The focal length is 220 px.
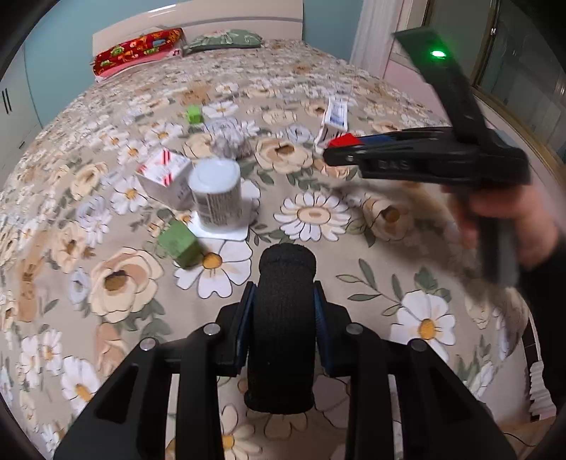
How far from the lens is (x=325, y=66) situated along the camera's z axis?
744mm

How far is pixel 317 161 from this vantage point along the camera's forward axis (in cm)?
29.7

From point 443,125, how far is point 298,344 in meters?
0.778

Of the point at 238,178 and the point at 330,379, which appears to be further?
the point at 238,178

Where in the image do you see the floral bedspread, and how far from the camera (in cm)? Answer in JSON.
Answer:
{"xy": [116, 282], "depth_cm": 16.5}

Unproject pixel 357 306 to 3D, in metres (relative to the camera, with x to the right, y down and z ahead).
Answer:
(0.062, 0.062, 0.176)

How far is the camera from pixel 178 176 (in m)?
0.201

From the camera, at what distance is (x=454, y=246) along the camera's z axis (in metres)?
0.219

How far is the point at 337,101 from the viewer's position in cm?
34.1

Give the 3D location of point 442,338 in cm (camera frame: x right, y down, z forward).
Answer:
(14.9, 9.8, 15.0)

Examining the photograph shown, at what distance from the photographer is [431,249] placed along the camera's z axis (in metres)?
0.214

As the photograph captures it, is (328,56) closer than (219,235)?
No

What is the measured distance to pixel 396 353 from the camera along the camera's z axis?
0.068 m

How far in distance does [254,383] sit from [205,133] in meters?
0.361

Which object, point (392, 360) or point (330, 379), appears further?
point (330, 379)

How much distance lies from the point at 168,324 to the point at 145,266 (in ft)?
0.219

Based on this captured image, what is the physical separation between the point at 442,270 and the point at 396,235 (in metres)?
0.071

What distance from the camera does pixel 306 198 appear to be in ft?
0.826
